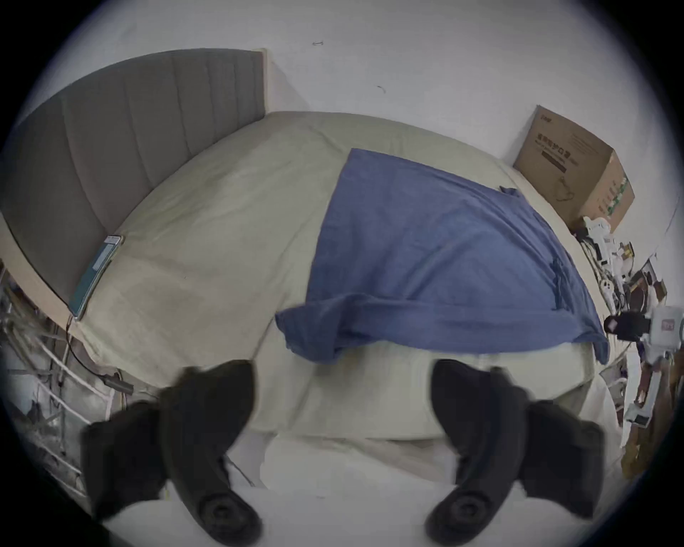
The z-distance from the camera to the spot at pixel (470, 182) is 16.4 inches.
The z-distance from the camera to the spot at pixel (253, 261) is 8.3 inches.
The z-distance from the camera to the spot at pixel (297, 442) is 4.6 inches.
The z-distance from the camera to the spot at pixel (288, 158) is 15.2 inches.
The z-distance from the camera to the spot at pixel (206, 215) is 10.0 inches.
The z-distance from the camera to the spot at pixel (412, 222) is 11.2 inches.
